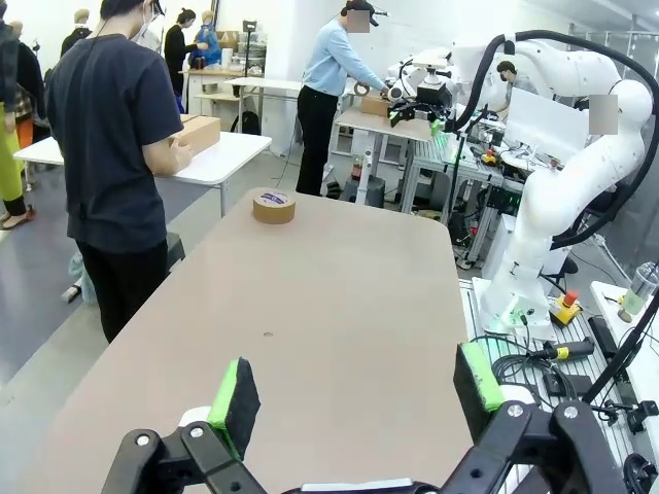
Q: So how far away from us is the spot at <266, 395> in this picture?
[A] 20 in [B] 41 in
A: [A]
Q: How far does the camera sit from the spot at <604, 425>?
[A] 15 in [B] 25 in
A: [B]
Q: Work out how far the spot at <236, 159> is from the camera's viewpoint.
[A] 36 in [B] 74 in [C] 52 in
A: [C]
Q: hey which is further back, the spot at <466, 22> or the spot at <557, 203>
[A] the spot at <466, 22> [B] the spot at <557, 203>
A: [A]
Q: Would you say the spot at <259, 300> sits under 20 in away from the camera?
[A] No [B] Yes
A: [A]
